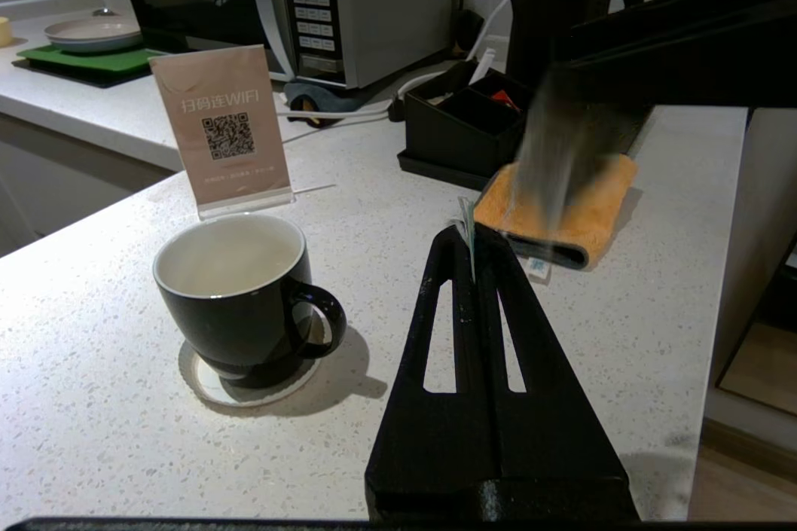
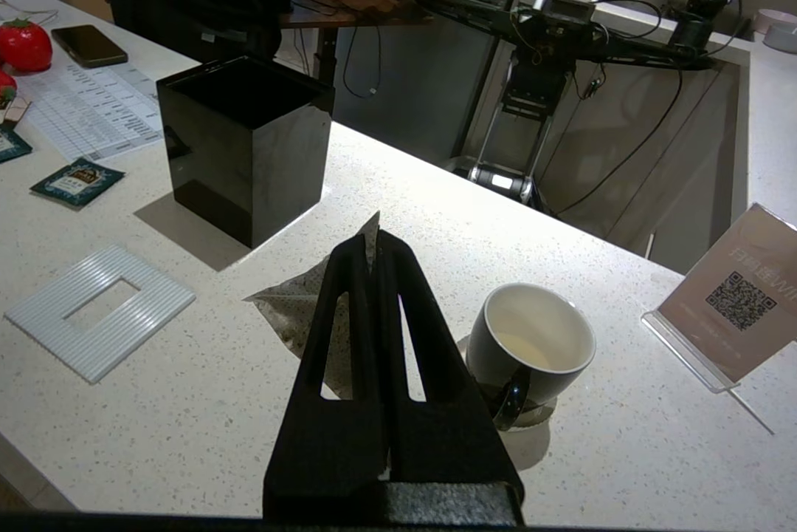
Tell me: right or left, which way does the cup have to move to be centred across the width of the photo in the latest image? Left.
